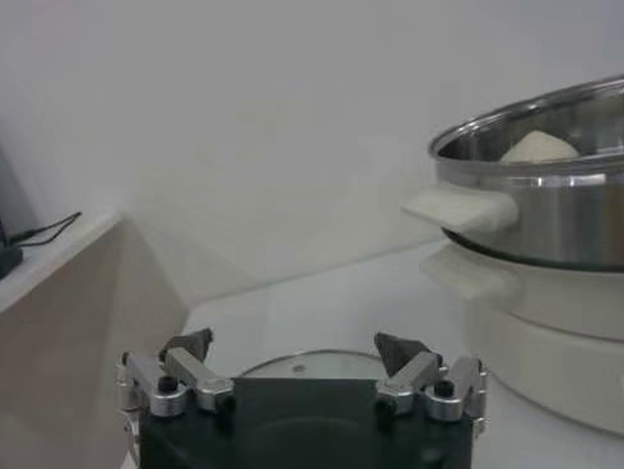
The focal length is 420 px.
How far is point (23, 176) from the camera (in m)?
0.723
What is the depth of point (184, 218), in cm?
72.8
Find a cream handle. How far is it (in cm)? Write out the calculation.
Location: (461, 209)
Opposite edges: (411, 200), (517, 219)
Size in the image = sqrt((517 - 411)**2 + (219 - 200)**2) = 108 px
Actual size ~ 8.3 cm
Depth = focal length * actual size / size in the image = 420 * 8.3 / 108 = 32.3 cm
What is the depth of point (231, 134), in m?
0.681
